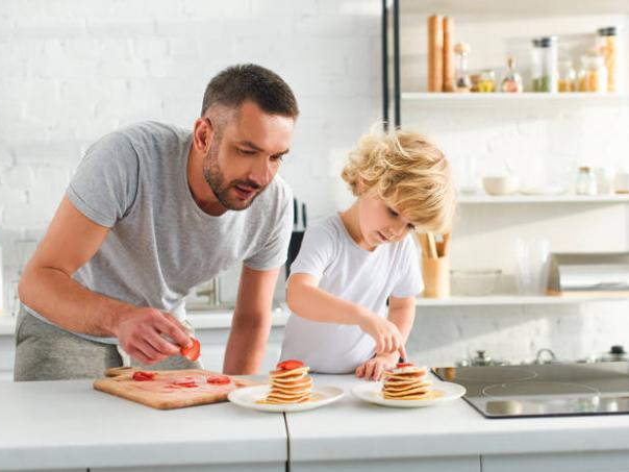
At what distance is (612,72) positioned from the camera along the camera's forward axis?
12.1 ft

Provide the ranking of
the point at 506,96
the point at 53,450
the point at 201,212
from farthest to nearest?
1. the point at 506,96
2. the point at 201,212
3. the point at 53,450

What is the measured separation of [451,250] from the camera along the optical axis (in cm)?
383

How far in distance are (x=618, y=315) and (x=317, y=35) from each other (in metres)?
1.90

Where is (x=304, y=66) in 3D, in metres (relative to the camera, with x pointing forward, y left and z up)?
(3.75, 0.04, 0.76)

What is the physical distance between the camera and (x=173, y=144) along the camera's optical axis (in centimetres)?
204

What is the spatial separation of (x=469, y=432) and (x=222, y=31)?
8.95ft

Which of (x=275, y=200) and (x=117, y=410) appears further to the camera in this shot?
(x=275, y=200)

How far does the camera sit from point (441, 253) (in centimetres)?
350

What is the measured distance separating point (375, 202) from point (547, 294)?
167cm

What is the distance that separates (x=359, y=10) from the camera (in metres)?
3.74

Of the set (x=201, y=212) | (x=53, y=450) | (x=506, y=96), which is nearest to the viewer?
(x=53, y=450)

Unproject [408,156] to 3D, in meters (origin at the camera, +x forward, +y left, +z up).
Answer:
(2.17, -0.24, 0.20)

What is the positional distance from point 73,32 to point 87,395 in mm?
2402

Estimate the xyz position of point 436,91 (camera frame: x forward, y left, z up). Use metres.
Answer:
(3.53, -0.51, 0.61)

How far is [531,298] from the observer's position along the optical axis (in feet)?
11.5

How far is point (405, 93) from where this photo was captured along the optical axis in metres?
3.57

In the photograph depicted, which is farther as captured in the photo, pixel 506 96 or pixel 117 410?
pixel 506 96

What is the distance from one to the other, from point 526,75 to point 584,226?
2.47 feet

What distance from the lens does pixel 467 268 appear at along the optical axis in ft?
12.6

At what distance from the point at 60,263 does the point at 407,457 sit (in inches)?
35.6

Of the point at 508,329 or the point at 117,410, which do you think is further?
the point at 508,329

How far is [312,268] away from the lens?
2180 mm
